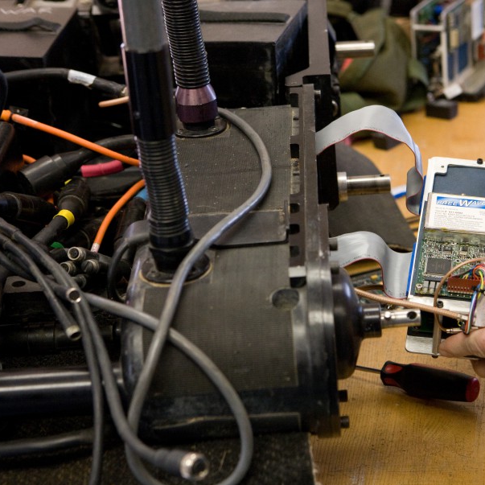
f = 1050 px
**How much distance separates the camera from the orange cable seen at (67, 137)? Measure in inches. Reply in plain English.**
Its depth is about 40.4 in.

**Pixel (237, 166): less than 61 in from camera?**
Yes

**Depth of the red screwdriver grip seen at (430, 382) from the viewer? Measure in inches. Reply in plain English.**
Maybe 37.2 in.

**What's the range from the camera to pixel (30, 139)? Measure in inches. Reply in plain English.**
That's 41.8 in.

**is pixel (285, 127) further away than 49 in from cam**
No

**What's the distance from my viewpoint to pixel (55, 180)? Measure in inches. Reply in plain English.**
The depth is 39.8 in.

